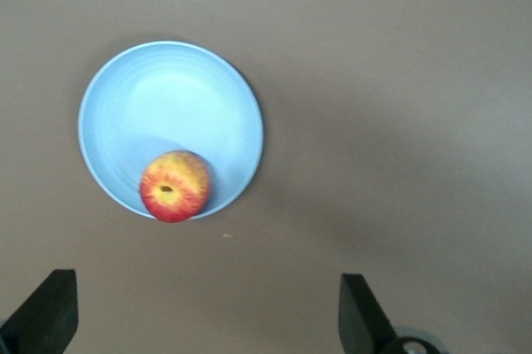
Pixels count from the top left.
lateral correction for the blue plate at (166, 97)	6.8 cm left
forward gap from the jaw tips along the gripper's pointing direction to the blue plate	33.5 cm
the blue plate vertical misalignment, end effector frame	7.1 cm up
